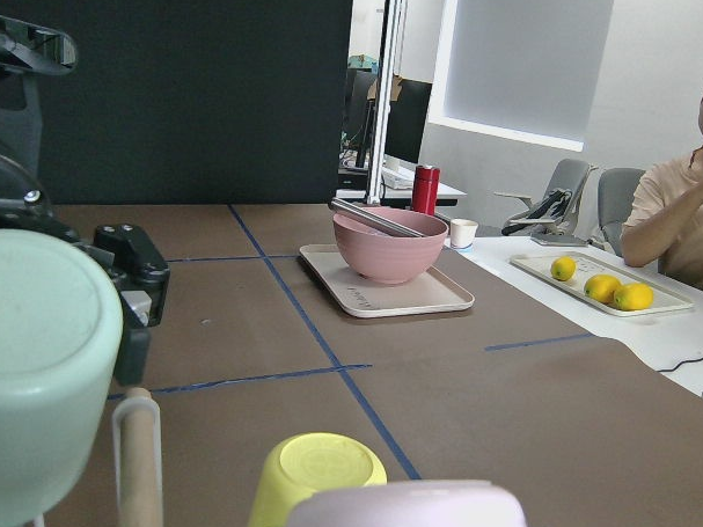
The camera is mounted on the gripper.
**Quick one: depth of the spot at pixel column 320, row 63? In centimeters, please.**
133.9

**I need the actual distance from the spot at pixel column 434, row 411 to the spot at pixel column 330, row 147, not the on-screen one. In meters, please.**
0.982

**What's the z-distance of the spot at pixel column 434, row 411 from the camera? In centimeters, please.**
56.6

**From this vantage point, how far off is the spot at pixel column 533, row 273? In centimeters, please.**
133.0

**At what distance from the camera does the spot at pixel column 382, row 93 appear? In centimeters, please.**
133.4

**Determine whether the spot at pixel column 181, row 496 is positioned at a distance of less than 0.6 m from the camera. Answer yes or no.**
yes

